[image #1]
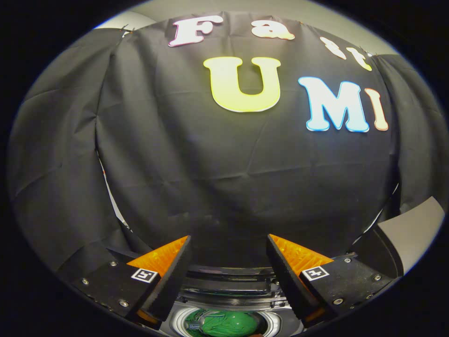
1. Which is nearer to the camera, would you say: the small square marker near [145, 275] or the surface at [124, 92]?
The small square marker near [145, 275].
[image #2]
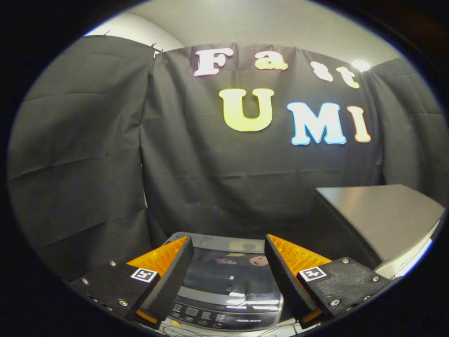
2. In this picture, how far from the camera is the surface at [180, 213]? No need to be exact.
Approximately 810 mm.
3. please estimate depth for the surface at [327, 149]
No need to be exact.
Approximately 758 mm.
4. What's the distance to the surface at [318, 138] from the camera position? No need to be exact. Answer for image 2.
Approximately 764 mm.
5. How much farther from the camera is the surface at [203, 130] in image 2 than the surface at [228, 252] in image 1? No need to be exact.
128 mm.
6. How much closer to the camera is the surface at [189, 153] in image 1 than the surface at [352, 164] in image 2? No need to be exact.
165 mm.
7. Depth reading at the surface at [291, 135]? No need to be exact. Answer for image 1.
Approximately 565 mm.
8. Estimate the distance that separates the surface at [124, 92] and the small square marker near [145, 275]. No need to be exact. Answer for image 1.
Approximately 660 mm.
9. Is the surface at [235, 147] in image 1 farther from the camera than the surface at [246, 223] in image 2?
No.
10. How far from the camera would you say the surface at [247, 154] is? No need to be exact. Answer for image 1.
Approximately 579 mm.
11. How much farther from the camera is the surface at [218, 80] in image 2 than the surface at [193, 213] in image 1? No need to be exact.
194 mm.
